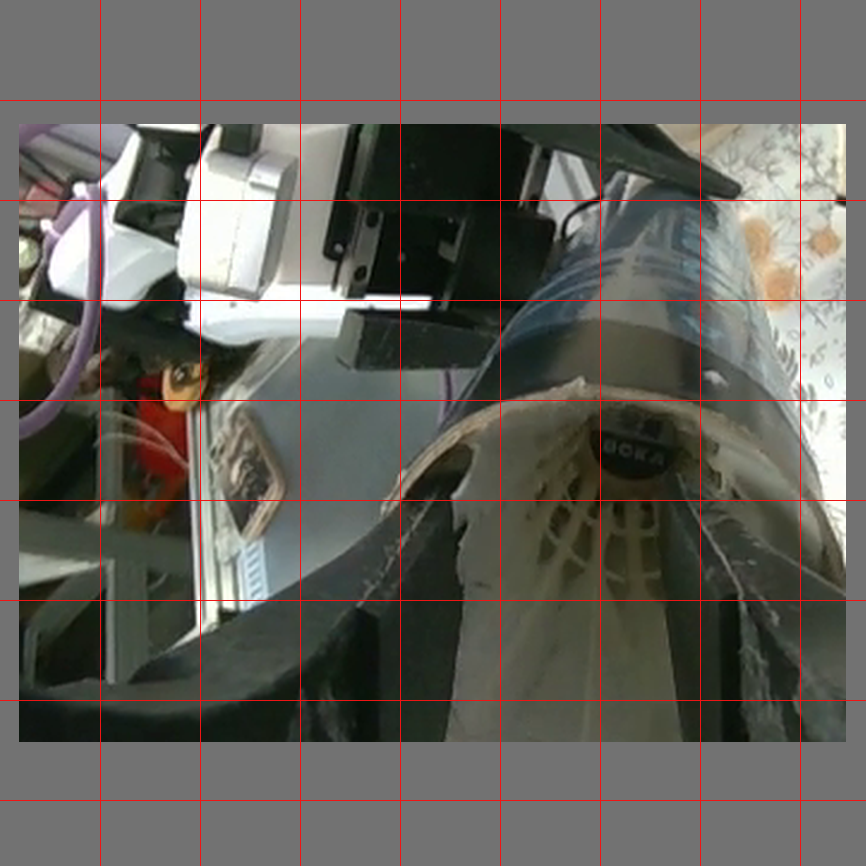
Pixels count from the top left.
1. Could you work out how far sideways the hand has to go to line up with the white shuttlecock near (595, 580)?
right 0.7 centimetres
